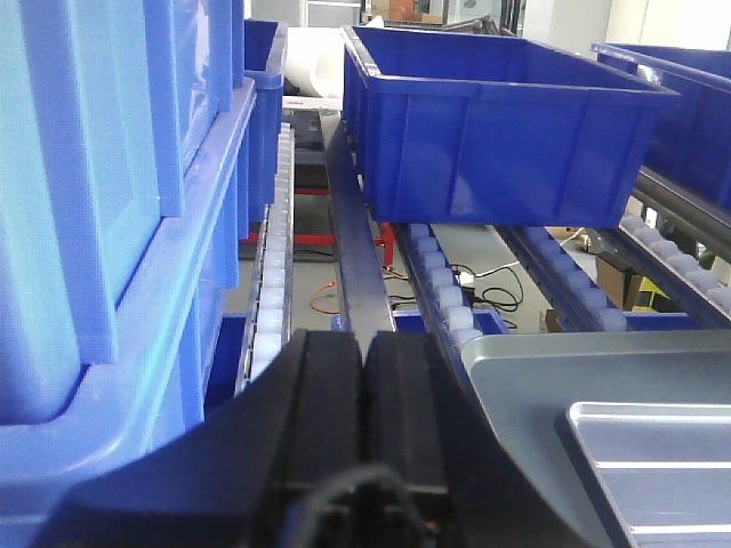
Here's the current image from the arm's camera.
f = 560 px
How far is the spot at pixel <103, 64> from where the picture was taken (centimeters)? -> 14.2 cm
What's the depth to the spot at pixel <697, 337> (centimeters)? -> 50.6 cm
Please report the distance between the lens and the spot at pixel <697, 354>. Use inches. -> 18.8 in
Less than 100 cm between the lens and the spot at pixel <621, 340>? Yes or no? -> Yes
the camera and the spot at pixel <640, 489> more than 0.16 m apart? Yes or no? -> Yes
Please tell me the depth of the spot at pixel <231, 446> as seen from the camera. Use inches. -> 2.9 in
